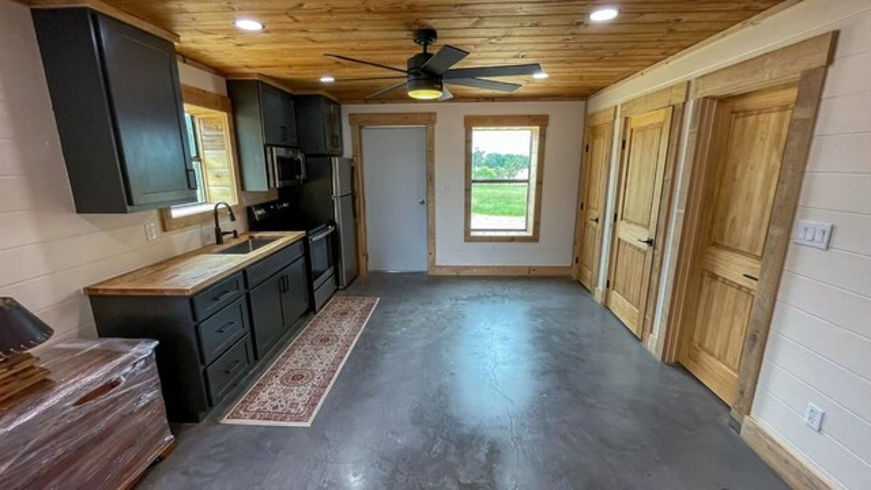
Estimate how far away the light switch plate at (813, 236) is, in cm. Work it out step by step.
Edge pixels: (794, 229), (830, 237)
Physical size ≈ 17.5 cm
Size in pixels = √((830 - 794)² + (237 - 229)²) = 37 px
Focal length ≈ 360 px
Depth = focal length × physical size / size in pixels = 360 × 17.5 / 37 = 170.3 cm
